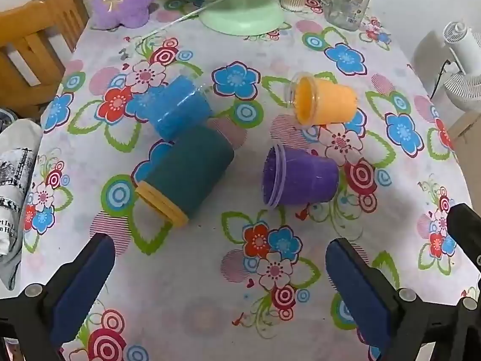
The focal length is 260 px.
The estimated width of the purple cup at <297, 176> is 6 centimetres.
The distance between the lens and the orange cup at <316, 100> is 30 centimetres.
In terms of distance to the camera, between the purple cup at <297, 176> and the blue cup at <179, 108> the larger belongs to the blue cup.
